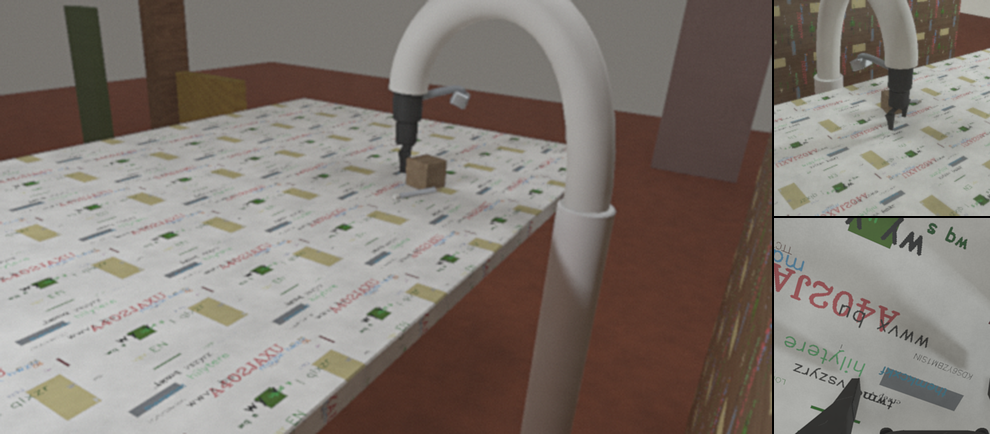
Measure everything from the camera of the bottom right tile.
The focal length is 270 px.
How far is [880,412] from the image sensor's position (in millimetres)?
167

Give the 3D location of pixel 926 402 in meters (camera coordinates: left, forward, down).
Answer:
(-0.026, 0.162, 0.046)

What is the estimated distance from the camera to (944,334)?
0.14m

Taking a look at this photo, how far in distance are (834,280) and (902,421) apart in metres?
0.09

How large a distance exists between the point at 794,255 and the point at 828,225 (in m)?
0.02

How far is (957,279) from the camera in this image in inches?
5.24

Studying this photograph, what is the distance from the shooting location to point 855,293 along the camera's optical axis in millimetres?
139

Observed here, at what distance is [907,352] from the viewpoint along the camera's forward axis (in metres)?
0.15

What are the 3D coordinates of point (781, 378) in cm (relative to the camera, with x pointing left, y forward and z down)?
(5.7, 16.2, 3.0)

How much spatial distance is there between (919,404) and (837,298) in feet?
0.26

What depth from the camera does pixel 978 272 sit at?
13.1 cm

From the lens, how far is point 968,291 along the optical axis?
13.5cm

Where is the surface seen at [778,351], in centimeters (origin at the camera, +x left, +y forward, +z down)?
(5.7, 15.5, 1.4)

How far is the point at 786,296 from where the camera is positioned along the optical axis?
142mm

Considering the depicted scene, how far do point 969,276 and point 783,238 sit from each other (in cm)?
9.0

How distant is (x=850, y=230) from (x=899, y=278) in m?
0.03

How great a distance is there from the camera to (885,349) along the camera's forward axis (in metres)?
0.15
